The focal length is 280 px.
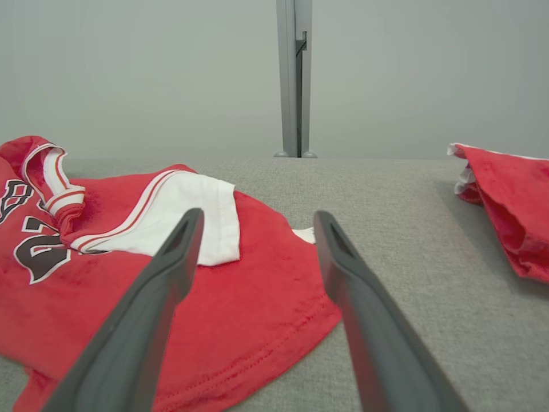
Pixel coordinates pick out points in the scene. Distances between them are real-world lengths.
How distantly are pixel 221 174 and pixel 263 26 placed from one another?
1.246ft

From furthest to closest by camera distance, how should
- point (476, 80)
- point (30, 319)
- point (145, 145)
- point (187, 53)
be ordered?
point (145, 145), point (187, 53), point (476, 80), point (30, 319)

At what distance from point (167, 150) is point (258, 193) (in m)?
0.54

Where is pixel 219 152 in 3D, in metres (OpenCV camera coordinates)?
(-0.141, -0.139, 0.715)

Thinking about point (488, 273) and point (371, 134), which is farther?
point (371, 134)

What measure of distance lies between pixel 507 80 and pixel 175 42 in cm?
67.5

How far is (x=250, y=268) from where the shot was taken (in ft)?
0.66

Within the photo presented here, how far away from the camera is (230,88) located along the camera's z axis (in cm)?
63.1

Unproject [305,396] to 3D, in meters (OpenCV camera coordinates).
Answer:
(0.016, 0.100, 0.146)

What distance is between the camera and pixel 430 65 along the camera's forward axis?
21.20 inches

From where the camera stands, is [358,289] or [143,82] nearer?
[358,289]

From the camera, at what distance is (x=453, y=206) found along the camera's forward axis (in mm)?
272

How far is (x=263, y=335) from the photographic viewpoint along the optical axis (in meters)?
0.16

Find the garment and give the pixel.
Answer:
[126, 280]

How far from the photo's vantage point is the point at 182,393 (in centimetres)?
13.8

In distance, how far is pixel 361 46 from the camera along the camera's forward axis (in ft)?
1.77

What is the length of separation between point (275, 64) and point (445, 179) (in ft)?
1.39

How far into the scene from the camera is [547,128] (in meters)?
0.56
